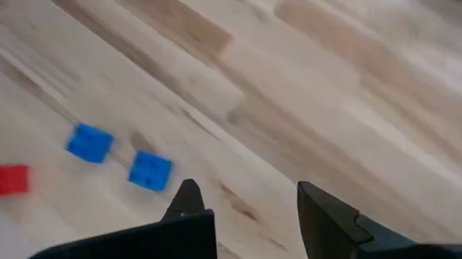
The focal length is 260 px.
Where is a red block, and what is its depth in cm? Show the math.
Position in the image: (7, 179)
Edge pixels: (9, 165), (10, 195)
Apparent size = √((10 - 9)² + (195 - 165)²) = 30 px
Real size ≈ 3.1 cm
Distance = focal length · real size / apparent size = 260 · 3.1 / 30 = 26.9 cm
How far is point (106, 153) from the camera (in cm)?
28.5
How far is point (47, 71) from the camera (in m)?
0.307
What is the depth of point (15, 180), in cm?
27.6
